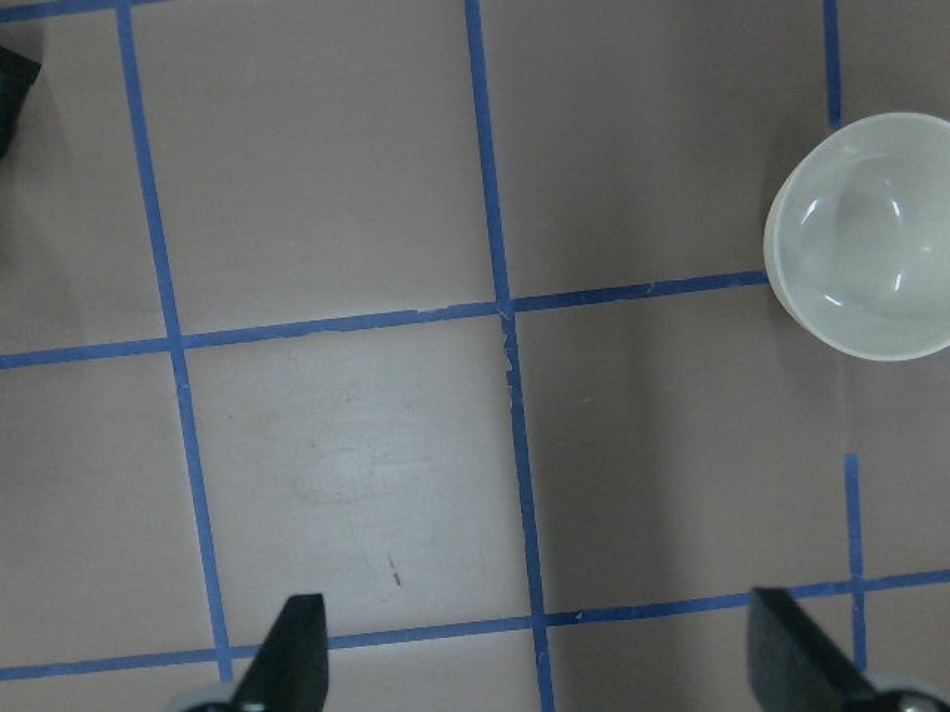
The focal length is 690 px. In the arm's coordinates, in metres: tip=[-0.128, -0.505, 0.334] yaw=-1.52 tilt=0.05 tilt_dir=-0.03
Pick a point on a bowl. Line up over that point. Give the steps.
Bowl: at (858, 215)
Where the gripper would land: (498, 405)
Offset right in the picture: about 0.258 m
Offset up in the picture: about 0.131 m
Picture right, in the arm's axes = (cos(yaw), sin(yaw)) = (cos(-1.52), sin(-1.52)) = (0.051, -0.999)
Picture up, in the arm's axes = (-sin(yaw), cos(yaw)) = (0.999, 0.051)
Move = offset right * picture right + offset up * picture up = 0.258 * (0.051, -0.999) + 0.131 * (0.999, 0.051) = (0.144, -0.251) m
New position = tip + move = (-0.128, -0.505) + (0.144, -0.251) = (0.016, -0.756) m
Length of the move = sqrt(0.144^2 + (-0.251)^2) = 0.289 m
Lined up before the move (within 0.02 m)? 0.289 >= 0.02, so no
